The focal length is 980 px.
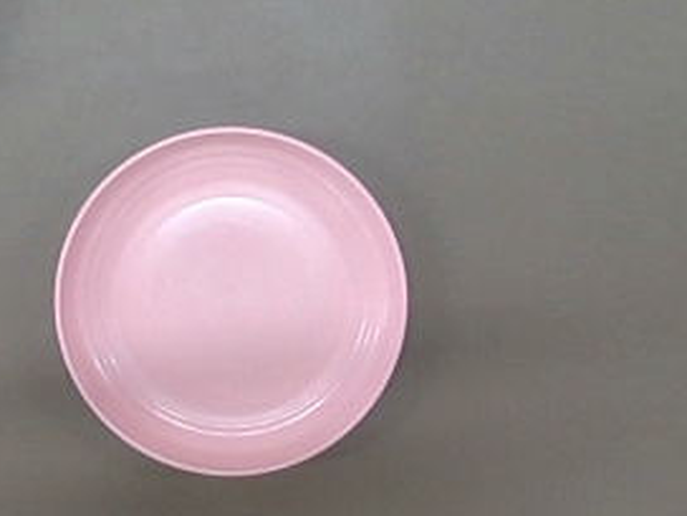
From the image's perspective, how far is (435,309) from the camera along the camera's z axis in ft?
1.915

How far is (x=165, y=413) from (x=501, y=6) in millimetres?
301

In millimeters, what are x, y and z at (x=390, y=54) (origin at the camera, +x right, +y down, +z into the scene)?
(25, -115, 567)

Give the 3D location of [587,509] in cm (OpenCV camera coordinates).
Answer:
(14.5, 15.2, 60.5)

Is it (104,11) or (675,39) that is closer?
(104,11)

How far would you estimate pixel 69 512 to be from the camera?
0.572 meters

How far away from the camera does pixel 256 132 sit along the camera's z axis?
543 mm

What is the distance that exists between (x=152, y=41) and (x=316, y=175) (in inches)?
4.74

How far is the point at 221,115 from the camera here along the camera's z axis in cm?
56.0

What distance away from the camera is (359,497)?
59.0 cm

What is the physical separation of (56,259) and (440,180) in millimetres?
227

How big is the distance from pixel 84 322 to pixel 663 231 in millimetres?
339

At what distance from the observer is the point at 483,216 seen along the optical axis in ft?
1.906

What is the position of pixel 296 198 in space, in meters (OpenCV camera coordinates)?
(-0.028, -0.034, 0.562)

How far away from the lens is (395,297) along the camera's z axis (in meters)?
0.558

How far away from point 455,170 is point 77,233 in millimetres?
219

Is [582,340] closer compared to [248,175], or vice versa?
[248,175]

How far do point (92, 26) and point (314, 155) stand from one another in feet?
0.480

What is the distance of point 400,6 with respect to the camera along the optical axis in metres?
0.564

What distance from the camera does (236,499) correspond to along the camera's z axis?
1.910 ft
